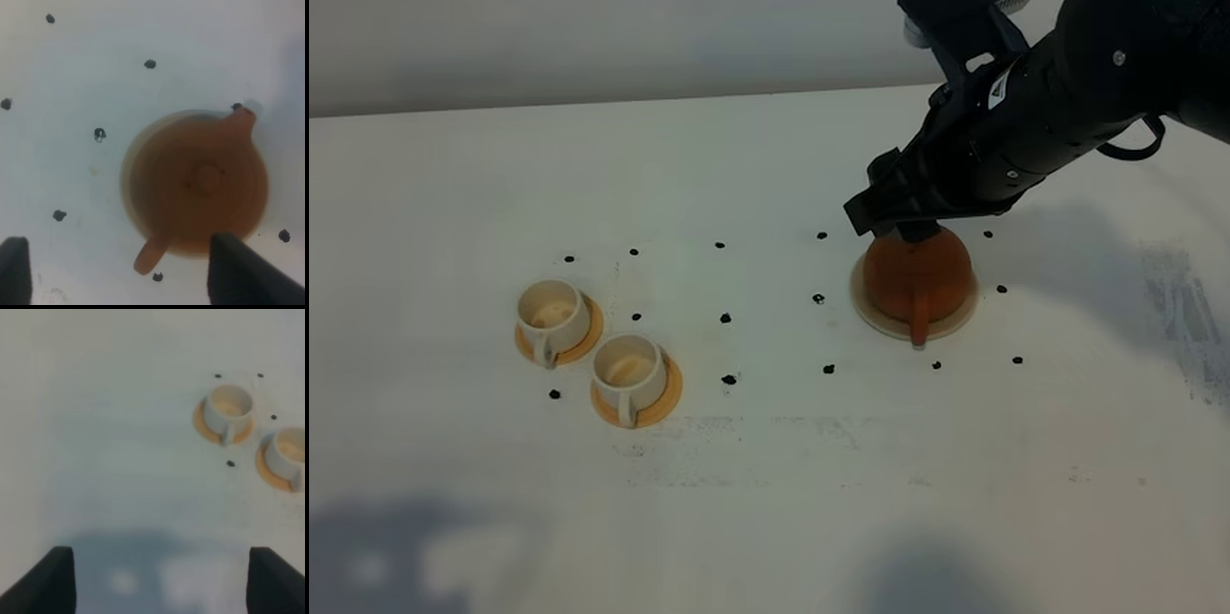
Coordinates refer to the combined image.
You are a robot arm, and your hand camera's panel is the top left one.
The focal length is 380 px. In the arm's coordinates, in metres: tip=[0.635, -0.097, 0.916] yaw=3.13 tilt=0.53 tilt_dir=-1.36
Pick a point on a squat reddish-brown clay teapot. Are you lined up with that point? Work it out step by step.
Squat reddish-brown clay teapot: pixel (198, 184)
Going straight down, the gripper lands at: (137, 223)
Gap right in the picture ≈ 0.039 m
Gap up in the picture ≈ 0.026 m
Picture right, in the arm's axes = (cos(yaw), sin(yaw)) = (cos(3.13), sin(3.13)) = (-1.000, 0.012)
Picture up, in the arm's axes = (-sin(yaw), cos(yaw)) = (-0.012, -1.000)
Move = gap right × picture right + gap up × picture up = 0.039 × (-1.000, 0.012) + 0.026 × (-0.012, -1.000) = (-0.039, -0.026) m
Goal = tip + move = (0.635, -0.097) + (-0.039, -0.026) = (0.596, -0.123) m
Distance to move = √((-0.039)² + (-0.026)²) = 0.047 m
Lined up (within 0.02 m)? 0.047 ≥ 0.02, so no
